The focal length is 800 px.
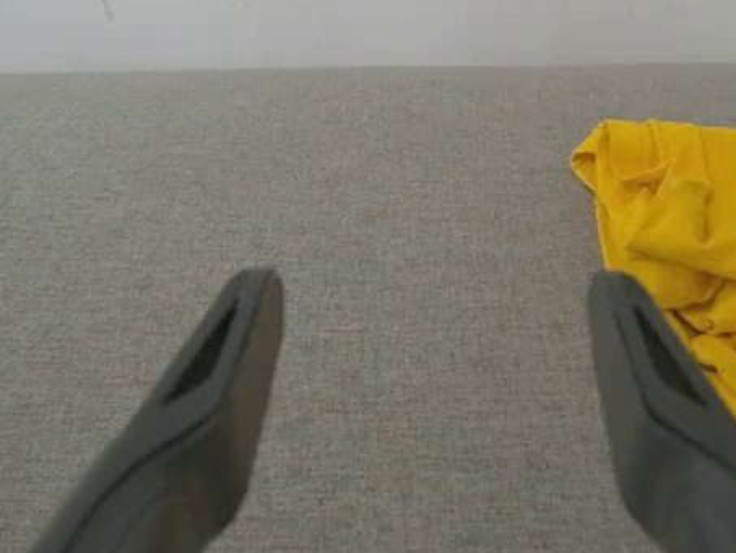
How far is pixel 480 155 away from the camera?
14.86 inches

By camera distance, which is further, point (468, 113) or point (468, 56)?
point (468, 56)

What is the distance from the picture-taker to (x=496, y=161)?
1.220ft

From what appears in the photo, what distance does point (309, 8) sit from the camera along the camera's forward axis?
0.605 meters

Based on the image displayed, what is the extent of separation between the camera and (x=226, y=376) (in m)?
0.090

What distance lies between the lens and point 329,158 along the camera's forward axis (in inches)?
14.91

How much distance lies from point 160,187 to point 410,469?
0.602 ft

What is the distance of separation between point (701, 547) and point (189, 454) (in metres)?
0.049

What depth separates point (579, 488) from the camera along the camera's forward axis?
240mm

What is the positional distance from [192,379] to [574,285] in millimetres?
230

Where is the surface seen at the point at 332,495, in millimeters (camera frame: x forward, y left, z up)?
(243, 10, -63)

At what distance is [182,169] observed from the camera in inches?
14.71

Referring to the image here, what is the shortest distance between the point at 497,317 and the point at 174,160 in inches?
7.10

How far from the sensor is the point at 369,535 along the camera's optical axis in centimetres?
23.3

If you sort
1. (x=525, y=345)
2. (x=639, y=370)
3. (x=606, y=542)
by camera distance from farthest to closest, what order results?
(x=525, y=345)
(x=606, y=542)
(x=639, y=370)

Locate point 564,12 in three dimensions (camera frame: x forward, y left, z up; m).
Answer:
(0.590, -0.151, 0.203)

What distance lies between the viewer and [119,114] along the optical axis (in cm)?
43.5

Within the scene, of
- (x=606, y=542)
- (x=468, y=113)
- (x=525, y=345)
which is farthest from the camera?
(x=468, y=113)

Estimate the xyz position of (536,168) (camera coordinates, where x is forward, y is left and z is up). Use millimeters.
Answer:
(366, -79, 50)

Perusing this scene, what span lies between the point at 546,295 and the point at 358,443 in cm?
9.3

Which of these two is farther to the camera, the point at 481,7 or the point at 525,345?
the point at 481,7

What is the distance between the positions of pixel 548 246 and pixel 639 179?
4.5cm
